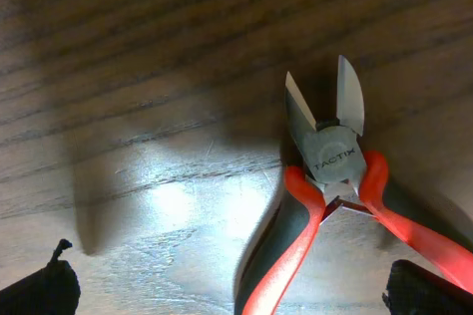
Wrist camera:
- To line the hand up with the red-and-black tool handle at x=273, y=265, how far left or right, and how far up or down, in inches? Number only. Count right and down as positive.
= (0.5, -0.3)
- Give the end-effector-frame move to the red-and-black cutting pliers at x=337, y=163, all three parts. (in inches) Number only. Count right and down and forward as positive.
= (1.0, -1.6, 0.0)
